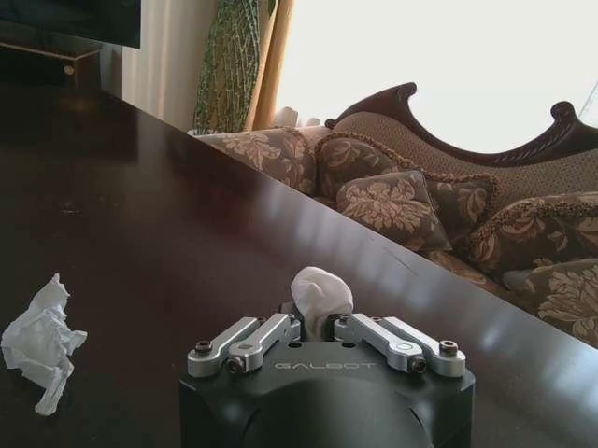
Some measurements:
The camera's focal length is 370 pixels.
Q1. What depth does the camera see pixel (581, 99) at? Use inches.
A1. roughly 64.1 in

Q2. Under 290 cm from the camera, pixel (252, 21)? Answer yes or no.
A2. yes

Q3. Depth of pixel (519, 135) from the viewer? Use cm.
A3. roughly 180.2 cm

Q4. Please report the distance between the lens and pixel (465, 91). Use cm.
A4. roughly 189.0 cm

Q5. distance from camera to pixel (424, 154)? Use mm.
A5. roughly 1458 mm

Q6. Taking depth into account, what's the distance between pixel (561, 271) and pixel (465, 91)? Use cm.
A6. roughly 123.1 cm

